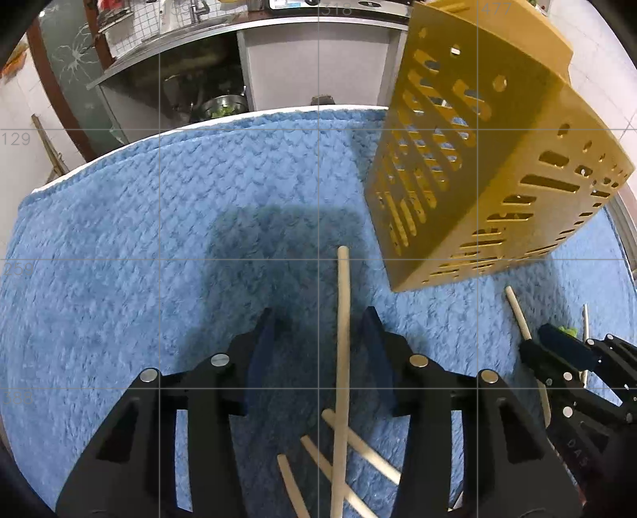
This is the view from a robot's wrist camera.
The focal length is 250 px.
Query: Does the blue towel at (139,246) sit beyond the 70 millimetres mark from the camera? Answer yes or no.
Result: yes
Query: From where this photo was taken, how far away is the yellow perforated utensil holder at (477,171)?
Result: 58 millimetres.
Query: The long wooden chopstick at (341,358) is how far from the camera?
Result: 111 millimetres from the camera.
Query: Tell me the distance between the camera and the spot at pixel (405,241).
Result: I'd say 114 millimetres.
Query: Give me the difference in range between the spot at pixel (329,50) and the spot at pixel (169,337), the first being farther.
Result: About 579 millimetres further away.
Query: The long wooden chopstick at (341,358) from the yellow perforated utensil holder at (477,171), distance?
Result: 98 millimetres
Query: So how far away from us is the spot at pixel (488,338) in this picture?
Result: It's 122 millimetres away.
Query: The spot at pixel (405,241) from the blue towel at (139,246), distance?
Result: Looks like 168 millimetres.
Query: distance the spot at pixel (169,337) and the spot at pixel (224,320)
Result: It comes to 36 millimetres.
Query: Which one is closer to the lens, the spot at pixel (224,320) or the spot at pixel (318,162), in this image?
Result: Should be the spot at pixel (224,320).
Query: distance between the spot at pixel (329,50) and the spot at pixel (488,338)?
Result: Approximately 1002 millimetres.
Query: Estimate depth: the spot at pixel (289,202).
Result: 158 millimetres.
